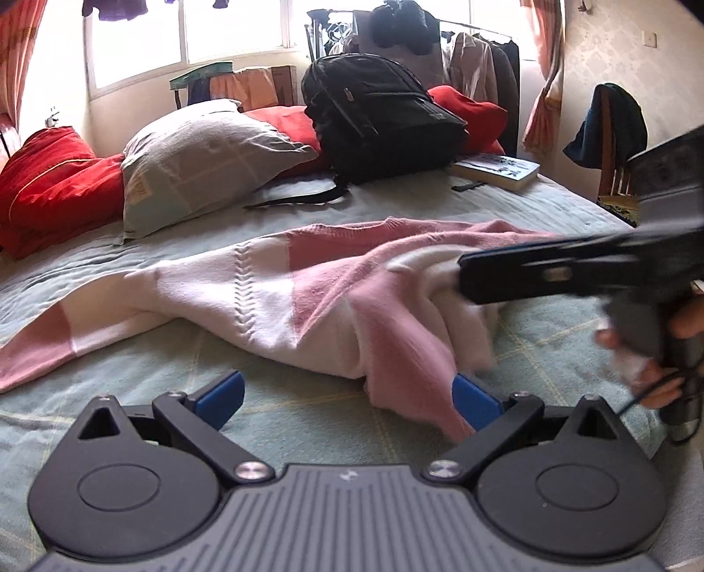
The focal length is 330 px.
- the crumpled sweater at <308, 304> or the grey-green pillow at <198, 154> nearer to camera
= crumpled sweater
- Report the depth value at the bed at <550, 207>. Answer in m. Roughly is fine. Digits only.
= 0.61
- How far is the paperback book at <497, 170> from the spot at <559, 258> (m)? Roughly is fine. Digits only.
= 0.78
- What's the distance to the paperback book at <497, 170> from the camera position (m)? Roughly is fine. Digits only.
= 0.74
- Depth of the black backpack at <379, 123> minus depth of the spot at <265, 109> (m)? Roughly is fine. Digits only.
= -0.41
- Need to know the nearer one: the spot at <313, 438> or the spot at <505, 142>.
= spot at <313, 438>
